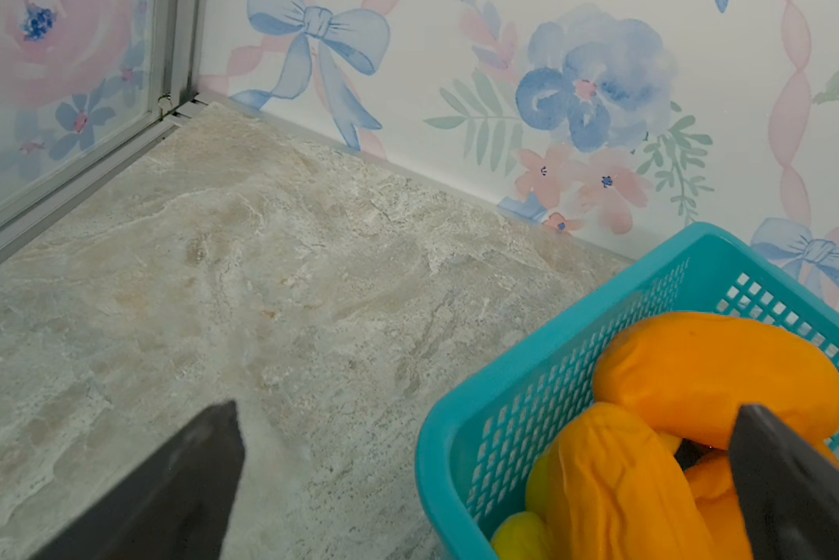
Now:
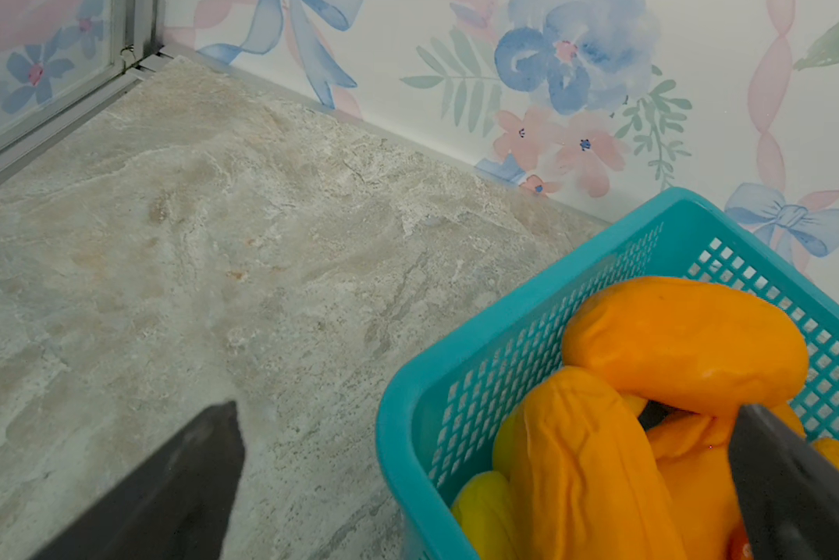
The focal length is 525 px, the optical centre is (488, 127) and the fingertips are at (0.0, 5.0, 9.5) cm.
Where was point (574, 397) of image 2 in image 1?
[609, 432]
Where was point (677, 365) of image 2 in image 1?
[710, 402]
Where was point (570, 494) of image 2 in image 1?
[609, 532]
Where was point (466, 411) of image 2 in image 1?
[499, 448]
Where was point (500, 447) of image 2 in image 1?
[534, 488]
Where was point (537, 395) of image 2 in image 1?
[571, 431]
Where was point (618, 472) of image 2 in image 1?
[656, 509]
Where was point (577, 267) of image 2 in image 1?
[604, 304]
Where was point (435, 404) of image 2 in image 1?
[470, 439]
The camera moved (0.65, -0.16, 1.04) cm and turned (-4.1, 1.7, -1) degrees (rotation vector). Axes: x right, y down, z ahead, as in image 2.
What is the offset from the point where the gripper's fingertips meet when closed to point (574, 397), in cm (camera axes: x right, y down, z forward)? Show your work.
Match in image 1: (609, 432)
Lens distortion: small, but non-square pixels can throw off triangulation
Estimated depth ≈ 24.9 cm
Right of the camera ≈ 4.1 cm
Down from the camera ≈ 11.9 cm
Offset = (right, down, depth) − fingertips = (4.1, 11.9, 24.9) − (0.0, 5.0, 9.5) = (4.1, 6.9, 15.4) cm
Between the fingers? no
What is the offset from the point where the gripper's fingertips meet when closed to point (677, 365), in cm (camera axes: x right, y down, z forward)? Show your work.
Match in image 1: (710, 402)
Lens distortion: small
Without the rotation = (710, 402) rotated by (4.1, -1.7, 1) degrees = (680, 356)
Disparity in y = 356 − 365 = -9 px, too small to triangulate
Estimated depth ≈ 29.6 cm
Right of the camera ≈ 10.7 cm
Down from the camera ≈ 12.6 cm
Offset = (right, down, depth) − fingertips = (10.7, 12.6, 29.6) − (0.0, 5.0, 9.5) = (10.7, 7.6, 20.1) cm
Between the fingers? no
